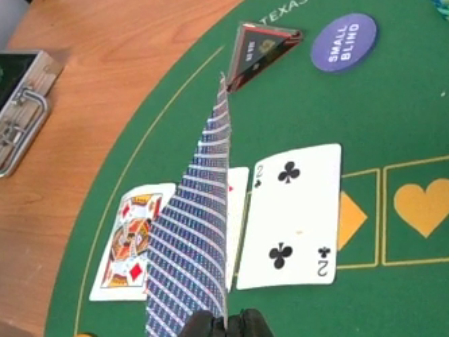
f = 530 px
Taking the thin card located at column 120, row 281 as reference, the purple chip appears on the right side in the photo.
The thin card is the target; the vertical direction the purple chip needs to travel in the image is down.
